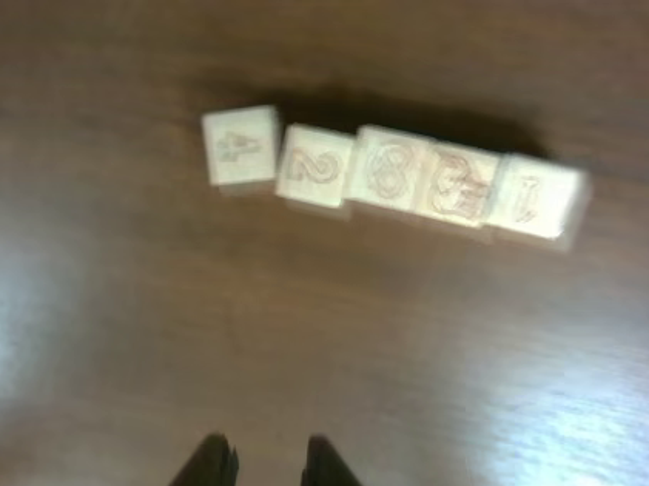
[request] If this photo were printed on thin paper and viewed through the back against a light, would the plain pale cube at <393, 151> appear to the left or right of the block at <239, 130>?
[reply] left
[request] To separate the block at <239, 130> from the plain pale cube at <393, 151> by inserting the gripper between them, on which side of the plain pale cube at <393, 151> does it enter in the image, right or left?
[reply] left
